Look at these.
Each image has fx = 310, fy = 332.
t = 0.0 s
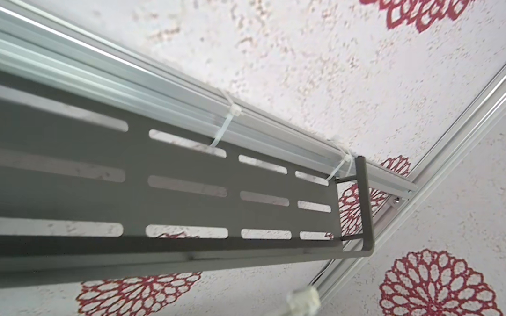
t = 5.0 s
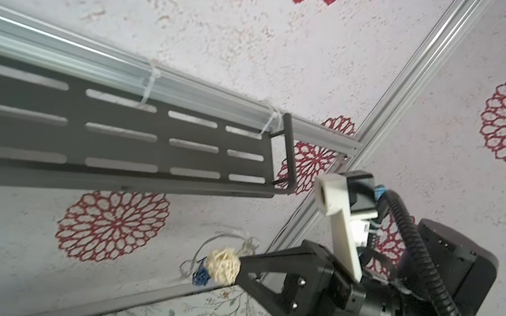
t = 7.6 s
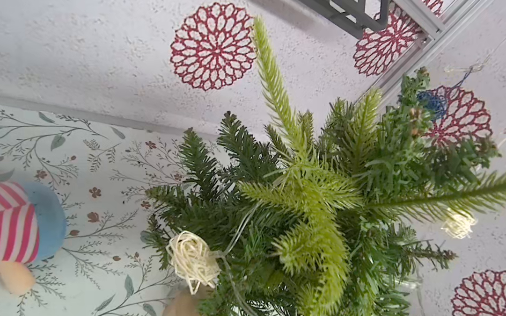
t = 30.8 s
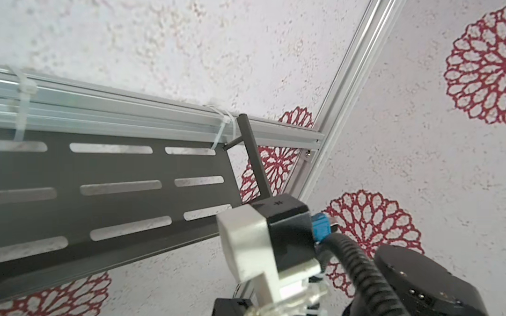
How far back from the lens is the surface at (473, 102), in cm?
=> The camera sees the surface at (473, 102) at a depth of 50.0 centimeters.
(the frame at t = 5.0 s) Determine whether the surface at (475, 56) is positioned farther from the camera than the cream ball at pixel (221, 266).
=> Yes.
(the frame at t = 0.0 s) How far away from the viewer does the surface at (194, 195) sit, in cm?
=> From where the picture was taken, the surface at (194, 195) is about 23.4 centimeters away.
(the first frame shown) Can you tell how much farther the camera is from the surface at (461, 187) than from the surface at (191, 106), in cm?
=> The range offset of the surface at (461, 187) beyond the surface at (191, 106) is 34.7 centimeters.
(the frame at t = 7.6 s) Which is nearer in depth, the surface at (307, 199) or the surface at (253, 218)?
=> Looking at the surface at (307, 199) and the surface at (253, 218), what sits nearer the lens is the surface at (307, 199).
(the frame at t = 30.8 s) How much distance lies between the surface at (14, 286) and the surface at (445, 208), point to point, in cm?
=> Measured point to point, the surface at (14, 286) and the surface at (445, 208) are 57.8 centimeters apart.
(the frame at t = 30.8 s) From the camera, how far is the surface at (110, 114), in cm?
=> The camera sees the surface at (110, 114) at a depth of 25.7 centimeters.
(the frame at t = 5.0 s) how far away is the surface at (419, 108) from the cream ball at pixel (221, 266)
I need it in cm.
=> In the real scene, the cream ball at pixel (221, 266) and the surface at (419, 108) are separated by 56.7 centimeters, point to point.
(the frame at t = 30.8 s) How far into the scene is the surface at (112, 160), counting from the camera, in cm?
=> The surface at (112, 160) has a depth from the camera of 26.3 centimeters.
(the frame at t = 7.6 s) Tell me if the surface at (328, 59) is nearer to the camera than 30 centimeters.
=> No.
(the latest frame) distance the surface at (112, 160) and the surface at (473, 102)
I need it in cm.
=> The surface at (473, 102) lies at a distance from the surface at (112, 160) of about 53.1 centimeters.
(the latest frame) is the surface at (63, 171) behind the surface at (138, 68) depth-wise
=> No.
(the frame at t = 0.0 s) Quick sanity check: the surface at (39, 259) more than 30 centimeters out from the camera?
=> No.
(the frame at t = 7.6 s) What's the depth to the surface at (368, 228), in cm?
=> The distance between the lens and the surface at (368, 228) is 20.8 centimeters.
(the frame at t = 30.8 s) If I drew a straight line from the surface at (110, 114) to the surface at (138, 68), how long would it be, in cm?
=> The vector from the surface at (110, 114) to the surface at (138, 68) has a length of 5.6 centimeters.
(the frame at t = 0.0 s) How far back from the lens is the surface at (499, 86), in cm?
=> The camera is separated from the surface at (499, 86) by 54.7 centimeters.
